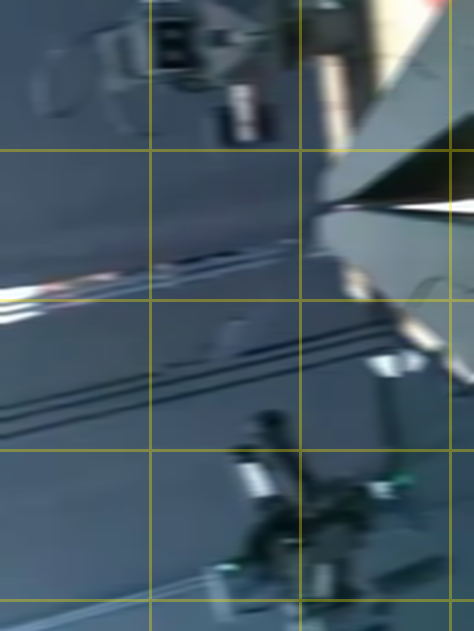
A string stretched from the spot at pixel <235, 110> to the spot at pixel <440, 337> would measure 0.6 metres.
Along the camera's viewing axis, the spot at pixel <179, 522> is 1.9 metres out.
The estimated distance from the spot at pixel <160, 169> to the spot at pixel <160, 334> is 0.4 metres.
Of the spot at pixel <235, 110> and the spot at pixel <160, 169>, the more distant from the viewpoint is the spot at pixel <160, 169>.
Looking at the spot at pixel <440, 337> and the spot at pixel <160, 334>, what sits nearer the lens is the spot at pixel <440, 337>.
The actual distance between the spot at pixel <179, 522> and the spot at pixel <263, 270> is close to 0.7 metres.
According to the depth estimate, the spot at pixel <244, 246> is 1.8 metres from the camera.
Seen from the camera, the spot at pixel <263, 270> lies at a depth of 1.8 metres.
